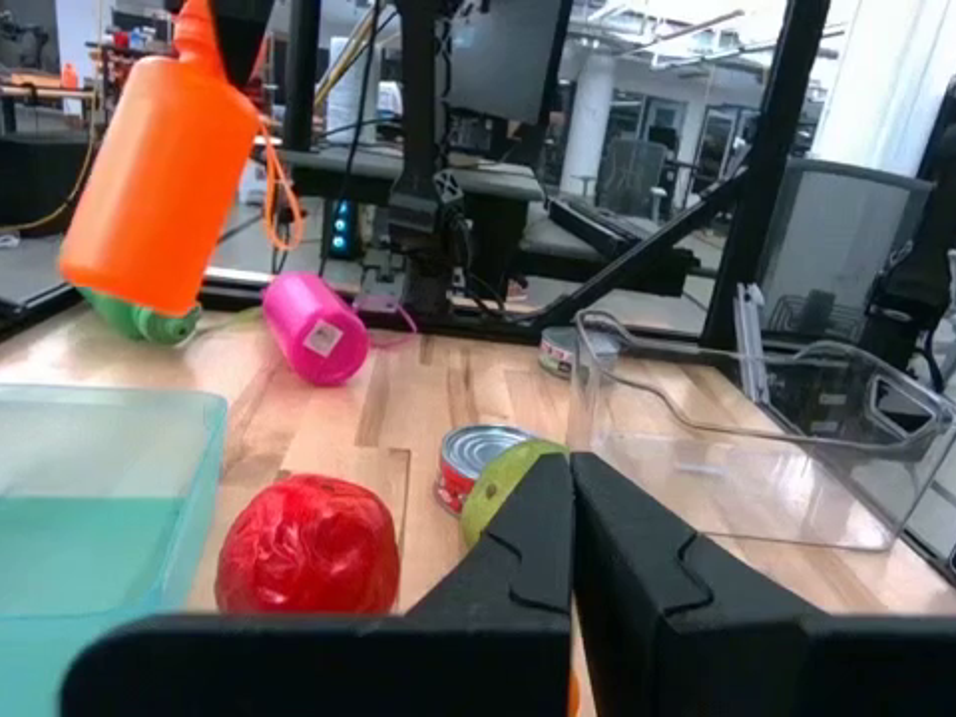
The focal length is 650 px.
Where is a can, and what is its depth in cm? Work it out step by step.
Location: (477, 445)
Endpoints: (435, 492), (499, 426)
Apparent size = √((499 − 435)² + (492 − 426)²) = 92 px
Physical size ≈ 6.6 cm
Depth = focal length × physical size / apparent size = 650 × 6.6 / 92 = 46.6 cm
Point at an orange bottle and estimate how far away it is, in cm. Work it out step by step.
Location: (150, 220)
Endpoints: (120, 297), (214, 42)
Apparent size = √((214 − 120)² + (297 − 42)²) = 272 px
Physical size ≈ 15.5 cm
Depth = focal length × physical size / apparent size = 650 × 15.5 / 272 = 37.0 cm
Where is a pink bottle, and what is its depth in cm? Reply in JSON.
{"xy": [317, 327], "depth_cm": 54.6}
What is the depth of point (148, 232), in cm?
35.5
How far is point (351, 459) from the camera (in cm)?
46.5
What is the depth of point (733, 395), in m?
0.723
